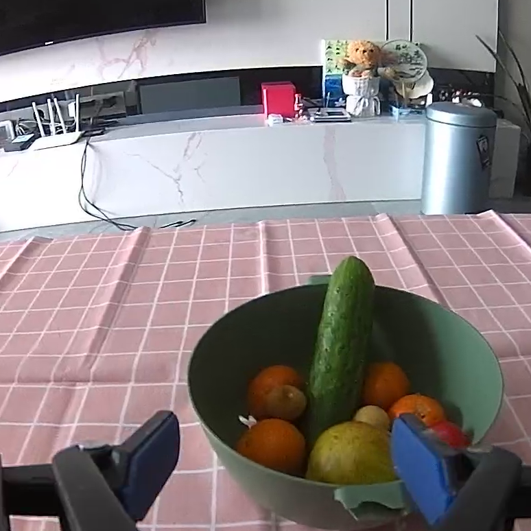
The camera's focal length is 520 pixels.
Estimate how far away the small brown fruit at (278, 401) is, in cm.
34.3
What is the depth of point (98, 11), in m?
1.562
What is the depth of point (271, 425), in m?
0.314
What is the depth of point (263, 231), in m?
0.676
